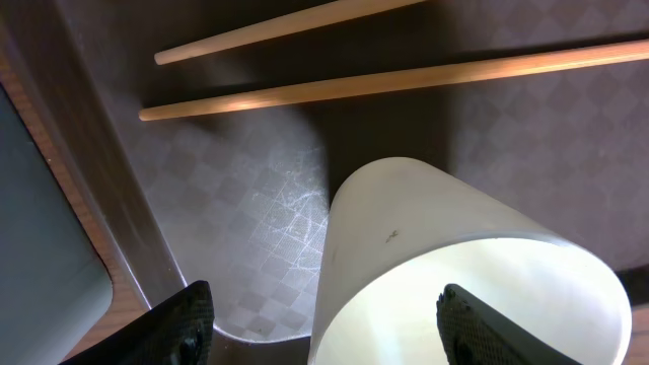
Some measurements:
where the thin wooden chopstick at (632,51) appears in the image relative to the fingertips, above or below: above
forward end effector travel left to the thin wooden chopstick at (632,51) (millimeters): 74
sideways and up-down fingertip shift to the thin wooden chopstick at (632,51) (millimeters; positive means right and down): [126, -62]
